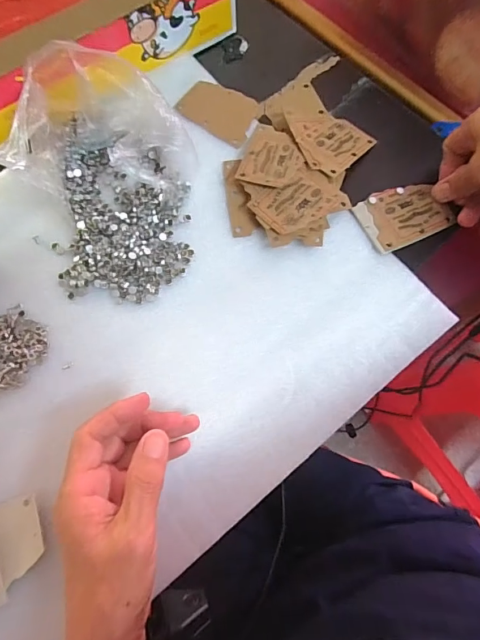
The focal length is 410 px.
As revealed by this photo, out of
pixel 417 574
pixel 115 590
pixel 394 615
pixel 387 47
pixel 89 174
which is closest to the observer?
pixel 115 590

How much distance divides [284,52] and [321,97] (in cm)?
7.2

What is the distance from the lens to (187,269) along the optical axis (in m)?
0.358

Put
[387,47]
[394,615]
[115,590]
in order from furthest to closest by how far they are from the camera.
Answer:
1. [387,47]
2. [394,615]
3. [115,590]

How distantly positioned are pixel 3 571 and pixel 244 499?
0.173 meters

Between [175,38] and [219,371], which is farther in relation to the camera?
[175,38]

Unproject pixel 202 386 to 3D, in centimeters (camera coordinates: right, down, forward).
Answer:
(-3.0, 5.4, 33.6)

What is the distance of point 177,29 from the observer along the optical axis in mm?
408

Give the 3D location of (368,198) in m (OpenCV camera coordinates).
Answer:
(0.117, -0.110, 0.376)

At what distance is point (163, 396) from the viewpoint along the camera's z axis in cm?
33.0

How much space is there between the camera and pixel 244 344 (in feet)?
1.135

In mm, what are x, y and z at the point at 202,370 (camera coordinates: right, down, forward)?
(-31, 42, 341)

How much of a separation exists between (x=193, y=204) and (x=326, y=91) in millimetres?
192

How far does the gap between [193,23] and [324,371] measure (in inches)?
14.30

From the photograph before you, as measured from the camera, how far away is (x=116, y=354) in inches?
13.34

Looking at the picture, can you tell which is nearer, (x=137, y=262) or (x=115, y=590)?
(x=115, y=590)

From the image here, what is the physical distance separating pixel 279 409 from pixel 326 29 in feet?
1.424

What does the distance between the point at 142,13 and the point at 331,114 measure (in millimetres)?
198

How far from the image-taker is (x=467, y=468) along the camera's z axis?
3.361 ft

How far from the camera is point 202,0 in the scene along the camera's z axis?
398mm

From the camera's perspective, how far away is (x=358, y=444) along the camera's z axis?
104.1 centimetres

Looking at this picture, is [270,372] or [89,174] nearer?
[270,372]

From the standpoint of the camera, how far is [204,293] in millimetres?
356
